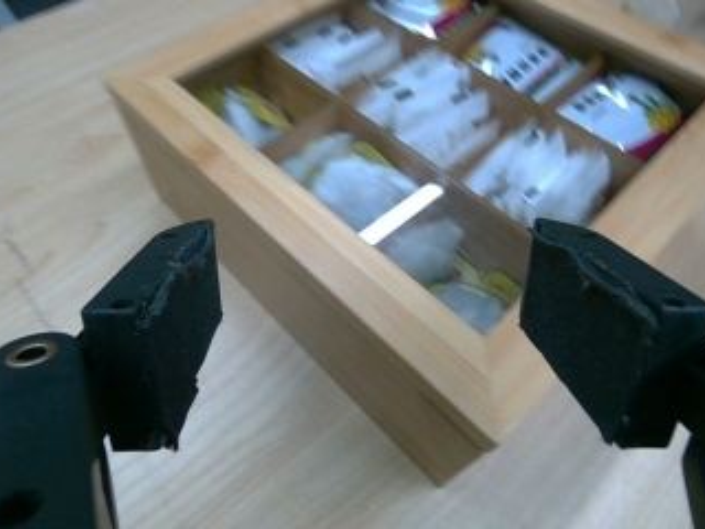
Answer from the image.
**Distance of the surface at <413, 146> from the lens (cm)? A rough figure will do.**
roughly 23 cm

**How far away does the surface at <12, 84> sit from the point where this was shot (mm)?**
roughly 349 mm

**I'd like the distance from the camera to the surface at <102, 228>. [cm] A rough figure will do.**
roughly 28 cm

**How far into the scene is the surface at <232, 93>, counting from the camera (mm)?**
roughly 253 mm

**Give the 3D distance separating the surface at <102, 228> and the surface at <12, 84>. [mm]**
roughly 170 mm

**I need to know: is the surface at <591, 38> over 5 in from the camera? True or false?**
true

